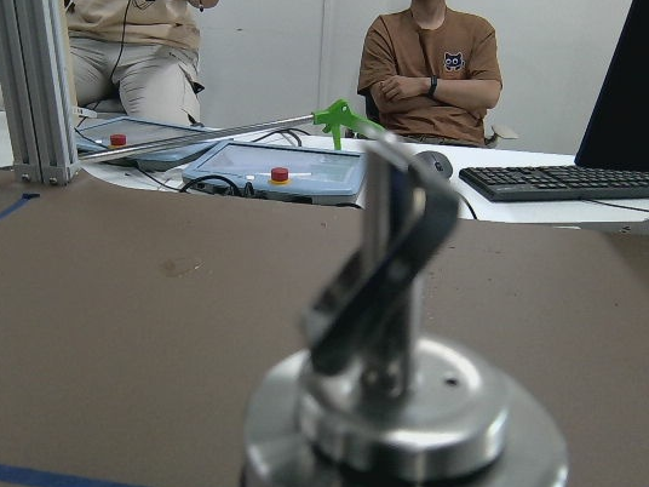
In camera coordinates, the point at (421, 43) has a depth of 6 feet.
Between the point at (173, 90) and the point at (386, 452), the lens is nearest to the point at (386, 452).
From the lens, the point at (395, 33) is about 6 feet away.
